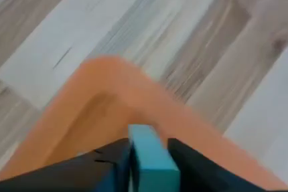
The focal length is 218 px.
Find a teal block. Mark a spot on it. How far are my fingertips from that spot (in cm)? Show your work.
Where the fingertips would meet: at (150, 149), depth ~ 11.0 cm
Teal block: at (149, 173), depth ~ 7.3 cm
Forward = object depth - fingertip depth = 7.3 - 11.0 = -3.7 cm
Right of the fingertips ~ -0.4 cm
Down from the fingertips ~ 0.2 cm
Total distance = sqrt(forward**2 + right**2 + down**2) = sqrt((-3.7)**2 + (-0.4)**2 + 0.2**2) = 3.7 cm
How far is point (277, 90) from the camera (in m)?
0.207
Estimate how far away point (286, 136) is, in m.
0.208
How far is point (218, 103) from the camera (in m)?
0.197
